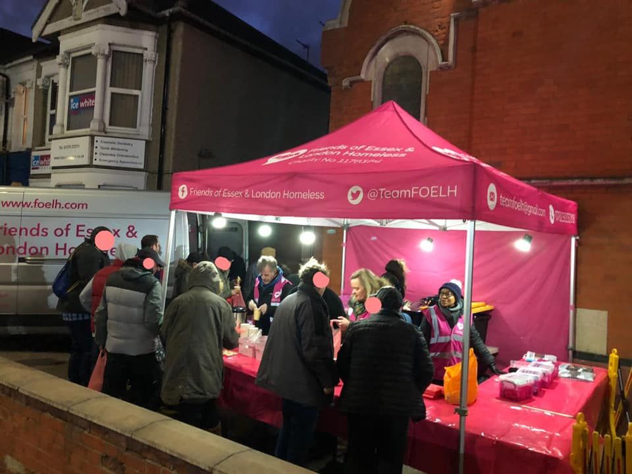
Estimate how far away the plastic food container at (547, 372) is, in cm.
485.4
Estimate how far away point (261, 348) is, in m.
5.031
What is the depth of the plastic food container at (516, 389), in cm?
423.8
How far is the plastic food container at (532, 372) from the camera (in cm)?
463.7
